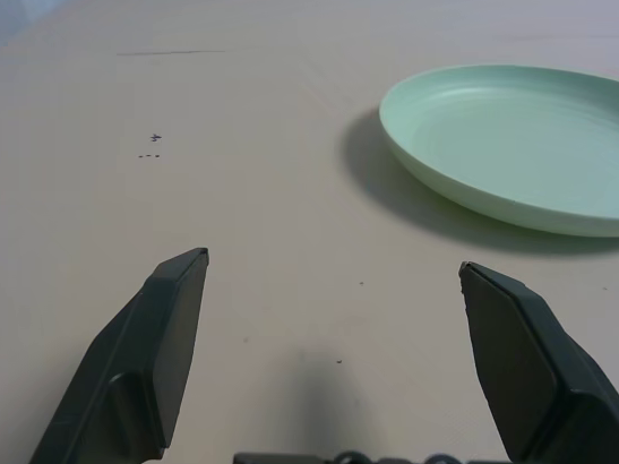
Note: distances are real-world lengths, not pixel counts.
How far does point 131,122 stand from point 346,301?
0.698 feet

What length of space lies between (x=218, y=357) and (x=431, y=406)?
8.5 cm

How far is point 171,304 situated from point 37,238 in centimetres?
17.3

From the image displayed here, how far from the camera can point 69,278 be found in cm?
20.6

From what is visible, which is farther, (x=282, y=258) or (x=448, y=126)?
(x=448, y=126)

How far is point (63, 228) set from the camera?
9.09 inches

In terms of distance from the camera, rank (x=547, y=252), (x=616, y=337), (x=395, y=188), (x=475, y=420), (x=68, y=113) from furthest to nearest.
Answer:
1. (x=68, y=113)
2. (x=395, y=188)
3. (x=547, y=252)
4. (x=616, y=337)
5. (x=475, y=420)

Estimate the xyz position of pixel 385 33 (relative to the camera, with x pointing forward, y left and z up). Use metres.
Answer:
(0.436, -0.072, 0.191)

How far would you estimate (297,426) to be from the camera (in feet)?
0.52

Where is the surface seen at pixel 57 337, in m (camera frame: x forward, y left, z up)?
(0.183, 0.107, -0.045)

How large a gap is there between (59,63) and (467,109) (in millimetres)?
354

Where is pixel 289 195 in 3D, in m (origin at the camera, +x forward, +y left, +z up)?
(0.258, 0.012, 0.021)

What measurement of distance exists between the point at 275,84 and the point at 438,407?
0.904 feet

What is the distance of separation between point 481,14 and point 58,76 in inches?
16.68

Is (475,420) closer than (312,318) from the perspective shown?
Yes

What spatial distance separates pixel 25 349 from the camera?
0.587 feet

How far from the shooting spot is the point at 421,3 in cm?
51.3

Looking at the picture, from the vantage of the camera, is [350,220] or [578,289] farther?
[350,220]

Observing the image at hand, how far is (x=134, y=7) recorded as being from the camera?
52.1cm

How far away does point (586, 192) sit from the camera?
253 mm

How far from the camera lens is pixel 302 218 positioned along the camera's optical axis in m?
0.24

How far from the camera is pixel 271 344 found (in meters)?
0.18

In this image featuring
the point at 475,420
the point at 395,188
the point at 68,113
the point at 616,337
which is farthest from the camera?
the point at 68,113
